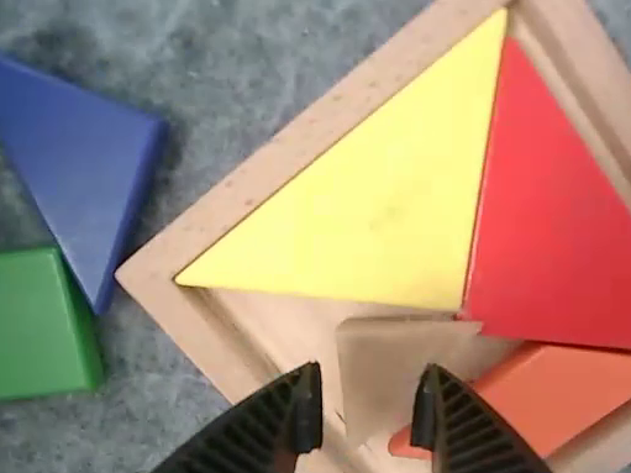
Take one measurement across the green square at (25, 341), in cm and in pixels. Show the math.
Real size ≈ 3.6 cm
Edges: (16, 251), (32, 397)
Size in the image = √((32 - 16)² + (397 - 251)²) = 147 px
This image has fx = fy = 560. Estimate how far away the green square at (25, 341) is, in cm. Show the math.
Distance = focal length · real size / size in the image = 560 · 3.6 / 147 = 13.7 cm
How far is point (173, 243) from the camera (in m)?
0.133
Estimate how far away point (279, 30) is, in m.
0.131
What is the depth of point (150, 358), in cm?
14.8
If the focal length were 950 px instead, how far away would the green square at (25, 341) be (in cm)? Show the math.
Distance = focal length · real size / size in the image = 950 · 3.6 / 147 = 23.3 cm
